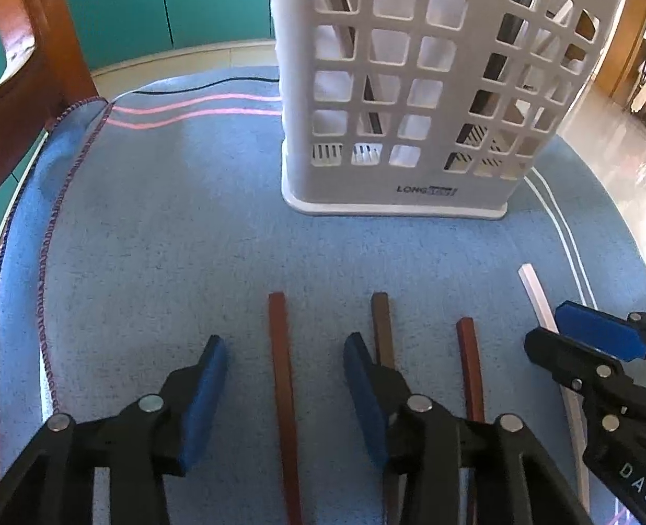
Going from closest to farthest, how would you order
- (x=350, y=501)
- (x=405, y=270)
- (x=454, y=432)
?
(x=454, y=432) < (x=350, y=501) < (x=405, y=270)

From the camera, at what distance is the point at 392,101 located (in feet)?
0.361

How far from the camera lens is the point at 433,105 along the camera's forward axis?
109mm

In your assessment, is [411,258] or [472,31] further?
[411,258]

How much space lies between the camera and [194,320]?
0.123m

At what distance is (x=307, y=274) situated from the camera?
5.54 inches

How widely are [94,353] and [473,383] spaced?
6.42 inches

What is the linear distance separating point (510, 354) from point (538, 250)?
2.85 inches

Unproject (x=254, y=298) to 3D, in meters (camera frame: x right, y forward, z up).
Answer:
(-0.029, 0.131, -0.015)

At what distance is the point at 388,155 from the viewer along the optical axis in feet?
0.433

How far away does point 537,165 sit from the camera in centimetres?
19.8

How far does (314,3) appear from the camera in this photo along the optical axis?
7.2 centimetres

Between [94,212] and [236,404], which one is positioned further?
[94,212]

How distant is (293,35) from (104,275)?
0.127 meters

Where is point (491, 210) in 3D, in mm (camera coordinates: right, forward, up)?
(100, 169, 30)

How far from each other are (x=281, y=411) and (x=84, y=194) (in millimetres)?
144

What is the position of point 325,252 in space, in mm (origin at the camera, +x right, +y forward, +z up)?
(1, 148, 5)

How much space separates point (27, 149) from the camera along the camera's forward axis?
3.68 inches

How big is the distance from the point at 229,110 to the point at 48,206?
0.124m

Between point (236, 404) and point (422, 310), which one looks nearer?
point (236, 404)

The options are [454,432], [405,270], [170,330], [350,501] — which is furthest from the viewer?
[405,270]

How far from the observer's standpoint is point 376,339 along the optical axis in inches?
5.11

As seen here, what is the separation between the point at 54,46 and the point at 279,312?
18.1 centimetres
